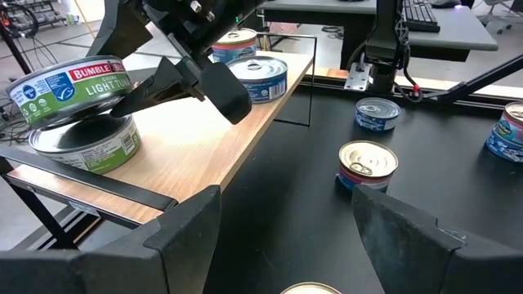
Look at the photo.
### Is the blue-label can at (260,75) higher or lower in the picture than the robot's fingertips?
The blue-label can at (260,75) is higher in the picture.

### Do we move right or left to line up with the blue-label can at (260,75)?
The blue-label can at (260,75)? left.

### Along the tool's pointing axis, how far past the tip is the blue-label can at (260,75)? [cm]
23.9 centimetres along the approach axis.

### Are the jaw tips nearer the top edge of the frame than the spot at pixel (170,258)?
Yes.

